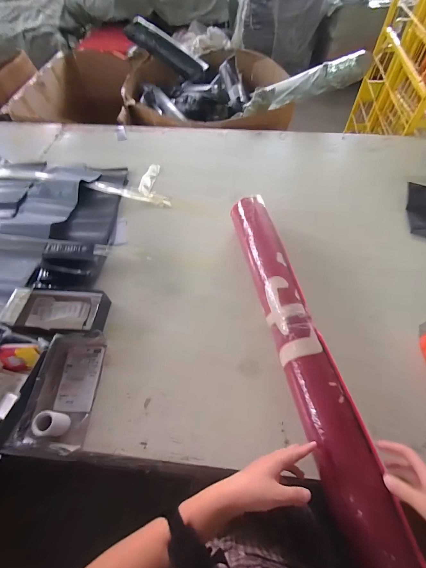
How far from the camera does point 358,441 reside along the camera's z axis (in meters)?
0.43

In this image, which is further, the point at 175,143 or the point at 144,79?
the point at 144,79

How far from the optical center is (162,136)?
1.09 meters

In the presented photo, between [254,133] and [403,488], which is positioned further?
[254,133]

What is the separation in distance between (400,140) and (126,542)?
1415 mm

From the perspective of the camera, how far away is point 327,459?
0.43 m

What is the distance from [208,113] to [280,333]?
135.6 cm

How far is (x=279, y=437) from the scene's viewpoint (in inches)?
19.92

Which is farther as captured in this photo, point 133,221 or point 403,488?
point 133,221

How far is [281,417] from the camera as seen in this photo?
1.726ft

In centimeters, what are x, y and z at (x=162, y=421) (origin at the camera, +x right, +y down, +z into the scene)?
(-10.5, 28.6, 53.2)

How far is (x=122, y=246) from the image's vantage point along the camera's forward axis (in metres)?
0.77

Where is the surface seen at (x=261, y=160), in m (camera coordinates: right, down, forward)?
(0.201, -0.506, 1.051)

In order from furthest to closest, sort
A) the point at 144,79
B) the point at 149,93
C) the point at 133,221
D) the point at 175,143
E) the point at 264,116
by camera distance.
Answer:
the point at 144,79
the point at 149,93
the point at 264,116
the point at 175,143
the point at 133,221

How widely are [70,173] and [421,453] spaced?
4.063 ft

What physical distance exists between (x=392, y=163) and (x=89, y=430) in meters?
1.25

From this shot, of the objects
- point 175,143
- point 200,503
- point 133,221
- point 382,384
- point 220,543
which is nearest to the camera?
point 200,503

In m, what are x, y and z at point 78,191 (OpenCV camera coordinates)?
(-0.448, -0.309, 0.853)

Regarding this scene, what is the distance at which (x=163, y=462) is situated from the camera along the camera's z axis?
1.654 ft

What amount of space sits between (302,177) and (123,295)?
2.638 feet

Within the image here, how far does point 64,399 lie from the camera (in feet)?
1.80

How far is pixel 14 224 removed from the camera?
0.83 m

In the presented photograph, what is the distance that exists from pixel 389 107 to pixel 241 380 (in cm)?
190.6
